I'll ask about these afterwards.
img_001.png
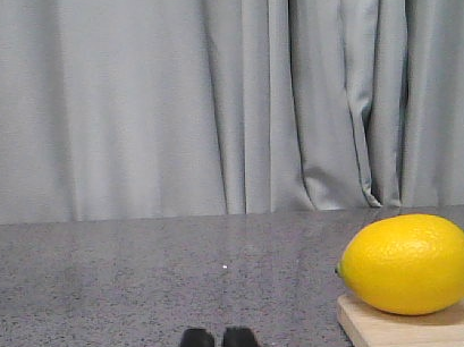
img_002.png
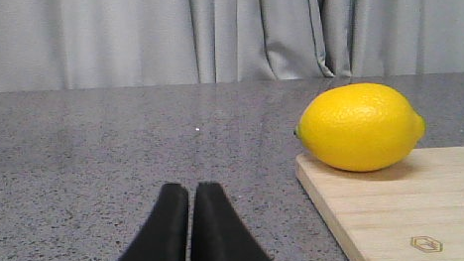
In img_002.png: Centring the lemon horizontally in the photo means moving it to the left.
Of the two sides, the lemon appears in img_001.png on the right.
